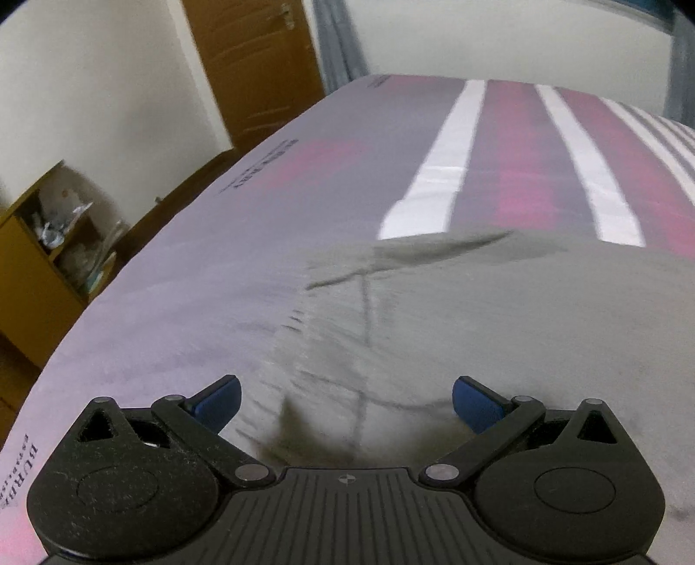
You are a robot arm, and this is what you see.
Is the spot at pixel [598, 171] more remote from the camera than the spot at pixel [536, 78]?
no
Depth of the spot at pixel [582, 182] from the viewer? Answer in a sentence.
Its depth is about 9.4 in.
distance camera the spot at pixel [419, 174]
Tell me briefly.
About 10.0 in from the camera.
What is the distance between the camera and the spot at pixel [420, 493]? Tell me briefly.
Somewhere near 2.1 in.
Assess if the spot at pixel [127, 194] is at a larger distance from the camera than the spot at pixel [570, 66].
yes
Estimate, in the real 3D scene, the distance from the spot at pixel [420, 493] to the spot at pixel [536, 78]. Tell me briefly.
approx 69.8 in
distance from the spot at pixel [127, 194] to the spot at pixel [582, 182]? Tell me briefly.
82.6 in or so.
